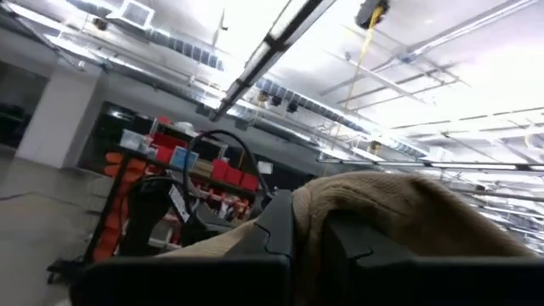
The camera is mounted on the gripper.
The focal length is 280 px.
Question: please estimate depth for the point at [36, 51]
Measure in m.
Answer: Roughly 4.455 m from the viewpoint.

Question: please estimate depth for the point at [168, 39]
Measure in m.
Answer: Roughly 3.616 m from the viewpoint.

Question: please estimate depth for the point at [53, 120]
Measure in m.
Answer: Roughly 4.497 m from the viewpoint.

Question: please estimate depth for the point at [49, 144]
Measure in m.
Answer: Roughly 4.438 m from the viewpoint.

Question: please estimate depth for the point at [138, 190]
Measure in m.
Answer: Roughly 0.543 m from the viewpoint.

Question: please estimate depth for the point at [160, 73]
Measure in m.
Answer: Roughly 4.512 m from the viewpoint.

